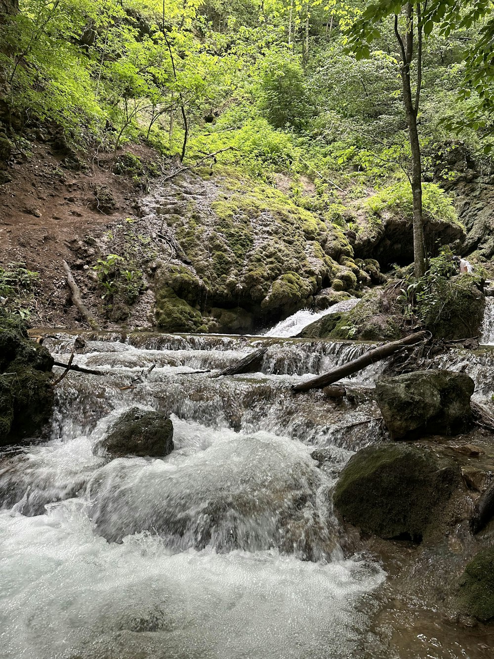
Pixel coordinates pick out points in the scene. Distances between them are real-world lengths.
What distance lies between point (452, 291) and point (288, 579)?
6.51 metres

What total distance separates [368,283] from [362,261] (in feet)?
3.67

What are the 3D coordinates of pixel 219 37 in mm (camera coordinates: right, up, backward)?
(-1127, 12005, -14227)

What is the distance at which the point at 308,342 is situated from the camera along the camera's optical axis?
7.18 metres

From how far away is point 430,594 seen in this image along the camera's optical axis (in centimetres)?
224

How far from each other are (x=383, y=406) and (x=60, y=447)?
4.02 metres

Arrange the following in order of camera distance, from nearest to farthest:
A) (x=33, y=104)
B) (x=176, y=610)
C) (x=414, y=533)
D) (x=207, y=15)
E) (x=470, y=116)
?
1. (x=176, y=610)
2. (x=414, y=533)
3. (x=470, y=116)
4. (x=33, y=104)
5. (x=207, y=15)

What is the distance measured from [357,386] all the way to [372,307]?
3.39 meters

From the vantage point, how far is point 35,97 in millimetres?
10383

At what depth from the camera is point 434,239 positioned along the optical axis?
1534 cm

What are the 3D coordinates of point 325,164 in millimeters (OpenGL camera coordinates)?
(3964, 8353, -17516)

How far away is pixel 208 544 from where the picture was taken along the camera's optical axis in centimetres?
286

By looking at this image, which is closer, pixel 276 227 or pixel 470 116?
pixel 470 116

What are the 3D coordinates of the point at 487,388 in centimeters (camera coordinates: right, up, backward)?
(346, -85, -498)

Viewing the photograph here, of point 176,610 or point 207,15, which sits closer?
point 176,610

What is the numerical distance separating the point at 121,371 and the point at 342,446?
3.93 m

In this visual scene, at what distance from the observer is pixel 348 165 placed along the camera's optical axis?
1797 centimetres

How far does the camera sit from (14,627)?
2014 millimetres

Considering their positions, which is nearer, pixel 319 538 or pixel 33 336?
pixel 319 538

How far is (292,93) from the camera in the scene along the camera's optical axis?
19.5 meters

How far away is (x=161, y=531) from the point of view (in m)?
2.96

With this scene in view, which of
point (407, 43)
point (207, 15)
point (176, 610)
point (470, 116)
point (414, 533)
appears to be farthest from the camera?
point (207, 15)

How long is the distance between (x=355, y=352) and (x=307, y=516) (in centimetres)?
396
